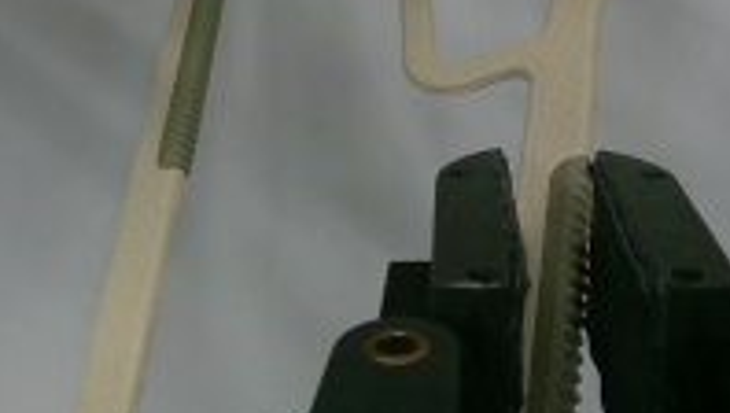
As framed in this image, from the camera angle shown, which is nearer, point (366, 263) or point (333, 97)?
point (366, 263)

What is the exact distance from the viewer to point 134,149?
0.212 metres

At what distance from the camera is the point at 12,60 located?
0.772ft

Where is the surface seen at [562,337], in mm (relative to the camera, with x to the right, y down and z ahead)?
(22, 15, 89)

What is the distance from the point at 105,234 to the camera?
200 millimetres

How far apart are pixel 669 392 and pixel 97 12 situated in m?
0.210

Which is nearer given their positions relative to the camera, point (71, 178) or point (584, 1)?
point (584, 1)

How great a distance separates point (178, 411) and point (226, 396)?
0.010 metres

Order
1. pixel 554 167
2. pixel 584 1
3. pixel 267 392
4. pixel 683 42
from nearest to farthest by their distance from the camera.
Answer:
pixel 554 167 → pixel 584 1 → pixel 267 392 → pixel 683 42

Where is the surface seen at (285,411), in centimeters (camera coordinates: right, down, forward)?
(-1.5, 4.2, 16.9)

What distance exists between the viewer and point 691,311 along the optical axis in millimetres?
70

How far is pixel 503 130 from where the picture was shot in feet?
0.636

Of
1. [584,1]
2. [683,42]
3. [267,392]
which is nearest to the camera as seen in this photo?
[584,1]

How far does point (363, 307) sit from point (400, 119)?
0.166ft

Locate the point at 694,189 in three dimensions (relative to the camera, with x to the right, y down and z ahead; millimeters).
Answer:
(76, -4, 177)

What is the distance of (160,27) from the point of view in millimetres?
232

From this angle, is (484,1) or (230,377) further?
(484,1)

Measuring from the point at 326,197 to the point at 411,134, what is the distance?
26 mm

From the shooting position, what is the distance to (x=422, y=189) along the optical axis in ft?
0.624

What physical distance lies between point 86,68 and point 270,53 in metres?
0.051

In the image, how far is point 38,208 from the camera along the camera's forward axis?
20.7 cm

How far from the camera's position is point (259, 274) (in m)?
0.187

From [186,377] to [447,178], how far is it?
0.101m
